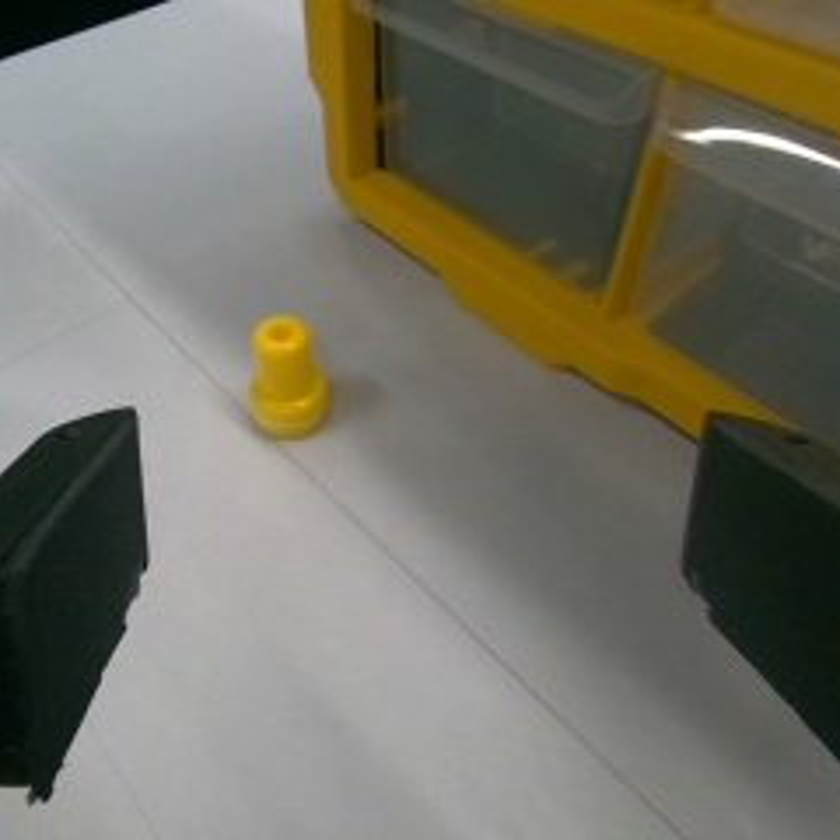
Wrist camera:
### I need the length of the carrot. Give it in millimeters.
not in the image

